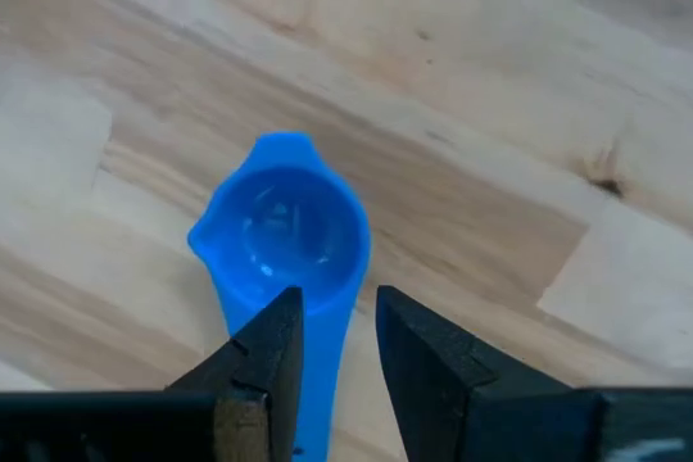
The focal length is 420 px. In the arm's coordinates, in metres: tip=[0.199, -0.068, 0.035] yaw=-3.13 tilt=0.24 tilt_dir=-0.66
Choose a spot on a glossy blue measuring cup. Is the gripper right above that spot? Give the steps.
Glossy blue measuring cup: at (280, 232)
Going straight down, the gripper lands at: (351, 272)
Offset right in the image ≈ -0.025 m
Offset up in the image ≈ 0.011 m
Image right, in the arm's axes = (cos(yaw), sin(yaw)) = (cos(-3.13), sin(-3.13)) = (-1.000, -0.012)
Image up, in the arm's axes = (-sin(yaw), cos(yaw)) = (0.012, -1.000)
Move = offset right · image right + offset up · image up = -0.025 · (-1.000, -0.012) + 0.011 · (0.012, -1.000) = (0.025, -0.011) m
Goal = tip + move = (0.199, -0.068) + (0.025, -0.011) = (0.224, -0.079) m
Distance to move = √(0.025² + (-0.011)²) = 0.027 m
Lined up (within 0.02 m)? 0.027 ≥ 0.02, so no
